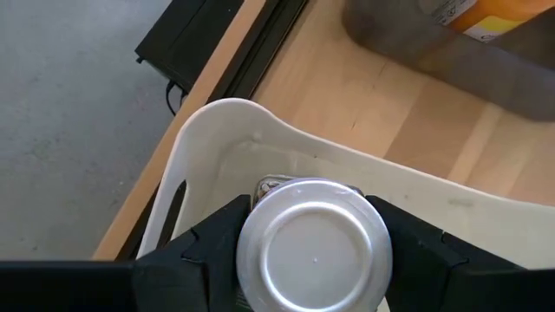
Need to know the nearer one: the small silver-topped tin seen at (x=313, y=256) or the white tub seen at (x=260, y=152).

Pretty sure it's the small silver-topped tin.

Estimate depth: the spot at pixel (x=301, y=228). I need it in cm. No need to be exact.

It's roughly 8 centimeters from the lens.

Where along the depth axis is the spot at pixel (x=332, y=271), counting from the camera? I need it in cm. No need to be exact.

Roughly 8 centimeters.

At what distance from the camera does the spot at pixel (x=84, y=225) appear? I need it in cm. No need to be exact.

Close to 98 centimeters.

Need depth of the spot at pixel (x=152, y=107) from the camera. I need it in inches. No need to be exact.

About 40 inches from the camera.

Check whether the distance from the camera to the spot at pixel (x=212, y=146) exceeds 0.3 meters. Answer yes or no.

no

